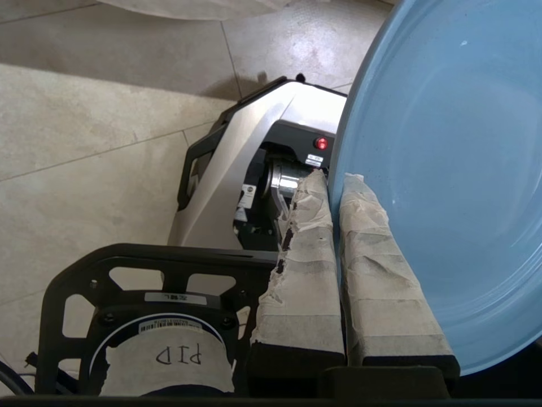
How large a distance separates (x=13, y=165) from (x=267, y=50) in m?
0.705

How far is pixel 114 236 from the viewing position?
3.556 feet

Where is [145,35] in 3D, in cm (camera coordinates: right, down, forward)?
(-30.2, -40.7, 91.9)

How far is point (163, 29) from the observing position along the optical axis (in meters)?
0.922

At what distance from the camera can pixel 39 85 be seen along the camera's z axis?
0.912 meters

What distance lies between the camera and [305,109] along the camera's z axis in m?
0.791

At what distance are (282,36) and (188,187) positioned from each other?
0.472 meters

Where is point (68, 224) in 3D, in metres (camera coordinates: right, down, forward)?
(-0.550, 0.058, 1.046)

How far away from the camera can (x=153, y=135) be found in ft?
3.308

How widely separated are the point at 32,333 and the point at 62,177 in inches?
19.86

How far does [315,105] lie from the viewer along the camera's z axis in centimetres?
79.5

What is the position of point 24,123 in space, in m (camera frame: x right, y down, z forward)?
(-0.591, -0.192, 0.935)

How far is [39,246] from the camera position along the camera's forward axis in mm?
1052

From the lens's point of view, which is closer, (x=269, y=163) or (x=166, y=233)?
(x=269, y=163)

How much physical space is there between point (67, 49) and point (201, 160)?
40.0 centimetres

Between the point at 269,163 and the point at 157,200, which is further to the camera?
the point at 157,200

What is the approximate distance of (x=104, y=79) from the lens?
3.073ft

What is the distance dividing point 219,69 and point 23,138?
1.664 ft

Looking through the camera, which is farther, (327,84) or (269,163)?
(327,84)

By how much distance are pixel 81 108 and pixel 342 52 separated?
0.706m

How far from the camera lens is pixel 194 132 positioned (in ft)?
3.363
